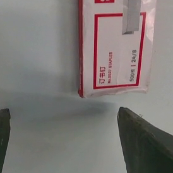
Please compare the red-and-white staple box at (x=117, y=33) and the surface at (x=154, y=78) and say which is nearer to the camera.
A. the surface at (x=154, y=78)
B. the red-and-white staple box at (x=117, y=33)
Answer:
B.
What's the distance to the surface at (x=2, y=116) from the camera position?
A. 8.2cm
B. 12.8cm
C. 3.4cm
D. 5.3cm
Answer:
B.
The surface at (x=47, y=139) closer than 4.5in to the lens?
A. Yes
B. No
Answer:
B.
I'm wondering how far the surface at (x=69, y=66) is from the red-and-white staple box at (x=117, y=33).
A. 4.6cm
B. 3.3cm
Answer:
B.
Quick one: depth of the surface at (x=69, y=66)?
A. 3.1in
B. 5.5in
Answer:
B.
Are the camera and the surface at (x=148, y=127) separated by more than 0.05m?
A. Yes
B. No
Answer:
A.
